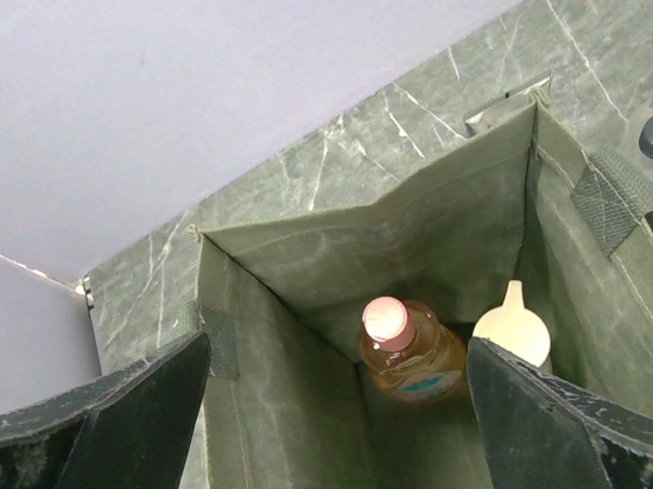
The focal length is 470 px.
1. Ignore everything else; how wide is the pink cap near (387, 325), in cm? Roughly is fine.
3
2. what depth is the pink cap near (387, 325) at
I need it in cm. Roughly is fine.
31
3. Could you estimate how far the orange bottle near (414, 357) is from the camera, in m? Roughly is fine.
0.33
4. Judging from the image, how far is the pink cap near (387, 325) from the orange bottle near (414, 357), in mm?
42
